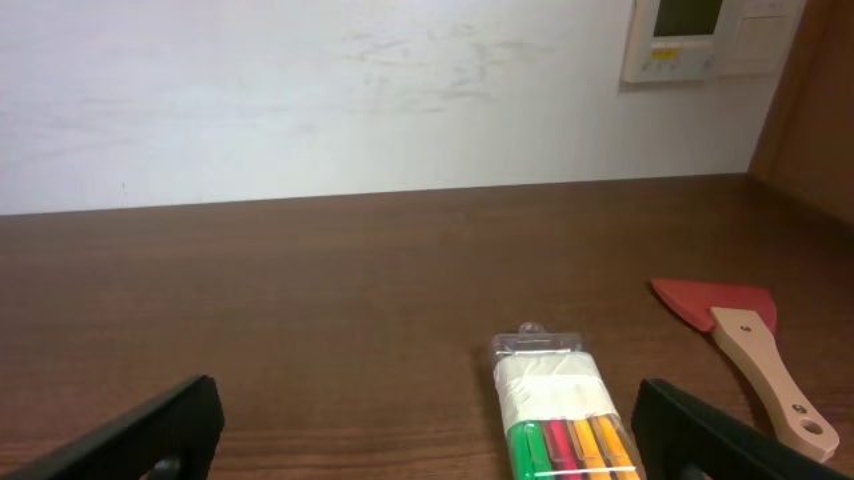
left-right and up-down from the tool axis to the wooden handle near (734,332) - 9.4 in to the right, 5.2 in down
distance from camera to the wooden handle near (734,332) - 13.0 in
